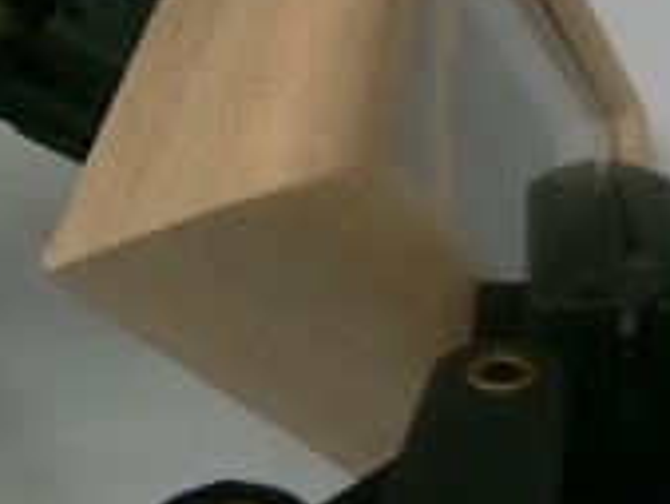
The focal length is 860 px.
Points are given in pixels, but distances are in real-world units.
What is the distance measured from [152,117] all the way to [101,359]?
146mm

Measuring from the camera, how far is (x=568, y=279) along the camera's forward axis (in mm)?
78

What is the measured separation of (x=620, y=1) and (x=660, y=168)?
73 mm

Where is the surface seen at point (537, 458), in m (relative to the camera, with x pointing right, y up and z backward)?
(0.014, -0.015, -0.060)

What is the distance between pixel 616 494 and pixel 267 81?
1.96 inches

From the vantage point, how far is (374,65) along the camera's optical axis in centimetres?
7.7

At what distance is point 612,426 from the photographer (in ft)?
0.25

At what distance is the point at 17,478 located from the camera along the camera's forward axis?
207 millimetres

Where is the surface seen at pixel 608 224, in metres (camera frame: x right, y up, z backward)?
(0.029, 0.003, -0.088)

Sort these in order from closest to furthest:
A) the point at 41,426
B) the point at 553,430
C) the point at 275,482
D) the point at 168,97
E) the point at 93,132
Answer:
the point at 553,430, the point at 168,97, the point at 93,132, the point at 275,482, the point at 41,426

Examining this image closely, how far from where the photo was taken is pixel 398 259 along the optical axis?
7.6 cm

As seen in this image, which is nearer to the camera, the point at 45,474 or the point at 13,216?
the point at 45,474

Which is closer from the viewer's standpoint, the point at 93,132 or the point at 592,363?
the point at 592,363

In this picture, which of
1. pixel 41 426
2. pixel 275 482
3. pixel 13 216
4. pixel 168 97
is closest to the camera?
pixel 168 97

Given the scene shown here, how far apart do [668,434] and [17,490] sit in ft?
0.54

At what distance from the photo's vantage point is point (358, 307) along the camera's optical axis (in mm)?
80

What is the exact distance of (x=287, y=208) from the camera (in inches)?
2.79

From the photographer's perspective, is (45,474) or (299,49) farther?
(45,474)

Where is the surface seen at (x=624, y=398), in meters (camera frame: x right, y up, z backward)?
(0.026, -0.014, -0.076)

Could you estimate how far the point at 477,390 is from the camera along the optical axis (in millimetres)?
68

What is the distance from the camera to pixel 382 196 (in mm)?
72

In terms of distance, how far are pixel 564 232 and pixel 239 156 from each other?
3.4cm
